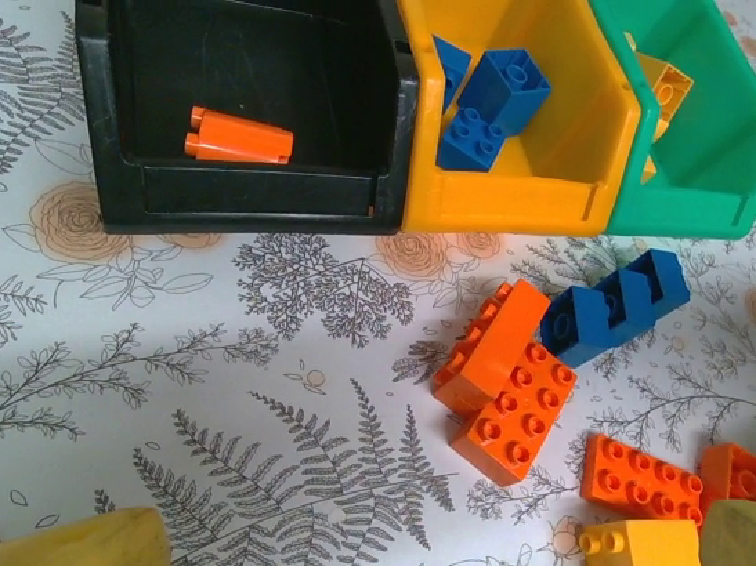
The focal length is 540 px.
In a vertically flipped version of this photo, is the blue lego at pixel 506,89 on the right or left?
right
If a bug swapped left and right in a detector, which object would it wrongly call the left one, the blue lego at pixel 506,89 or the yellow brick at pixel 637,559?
the yellow brick
